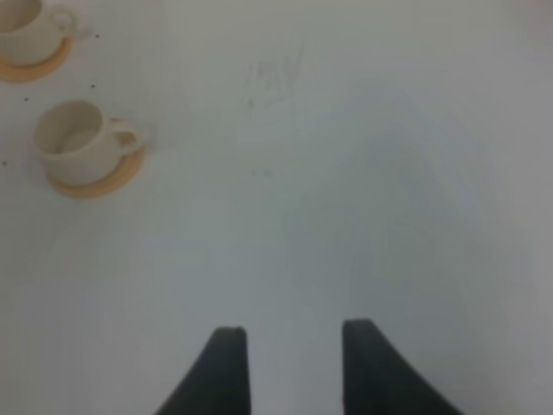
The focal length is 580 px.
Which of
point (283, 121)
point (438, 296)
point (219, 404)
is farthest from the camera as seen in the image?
point (283, 121)

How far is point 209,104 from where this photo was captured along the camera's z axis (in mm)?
415

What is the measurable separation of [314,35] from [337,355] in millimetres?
248

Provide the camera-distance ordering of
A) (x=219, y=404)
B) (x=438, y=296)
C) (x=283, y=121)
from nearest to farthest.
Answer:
(x=219, y=404)
(x=438, y=296)
(x=283, y=121)

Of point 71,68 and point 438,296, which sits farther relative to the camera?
point 71,68

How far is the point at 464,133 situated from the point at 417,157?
0.035 m

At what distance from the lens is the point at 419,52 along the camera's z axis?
416 mm

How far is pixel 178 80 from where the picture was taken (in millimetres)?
432

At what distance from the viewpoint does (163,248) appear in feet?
1.158

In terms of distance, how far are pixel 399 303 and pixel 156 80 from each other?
24.7cm

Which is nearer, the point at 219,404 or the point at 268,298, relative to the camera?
the point at 219,404

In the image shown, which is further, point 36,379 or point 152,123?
point 152,123

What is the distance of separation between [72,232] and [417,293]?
0.215m

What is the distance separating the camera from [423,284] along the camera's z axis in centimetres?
32.0

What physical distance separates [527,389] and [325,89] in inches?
8.97

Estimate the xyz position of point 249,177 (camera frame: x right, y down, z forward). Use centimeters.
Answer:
(-1.7, -1.9, 37.5)

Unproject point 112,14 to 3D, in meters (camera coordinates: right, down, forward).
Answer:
(-0.138, -0.161, 0.486)

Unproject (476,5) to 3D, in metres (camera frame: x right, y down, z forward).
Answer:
(0.148, -0.150, 0.435)

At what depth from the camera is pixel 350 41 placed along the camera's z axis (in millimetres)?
431

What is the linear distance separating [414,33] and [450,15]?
32 millimetres

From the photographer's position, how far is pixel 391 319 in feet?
1.021

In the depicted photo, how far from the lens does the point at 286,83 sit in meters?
0.417

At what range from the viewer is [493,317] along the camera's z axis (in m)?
0.306
